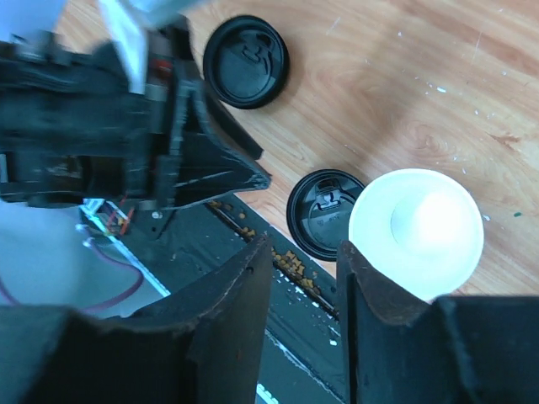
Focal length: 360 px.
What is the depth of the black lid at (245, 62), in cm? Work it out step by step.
True size: about 9.5 cm
Edges: (219, 27), (273, 99)
Size in pixels = sqrt((273 - 219)^2 + (99 - 27)^2) = 90 px
Depth = focal length * true size / size in pixels = 360 * 9.5 / 90 = 38.0 cm
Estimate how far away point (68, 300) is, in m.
0.512
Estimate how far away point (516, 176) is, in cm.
31.7
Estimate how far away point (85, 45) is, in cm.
50.3
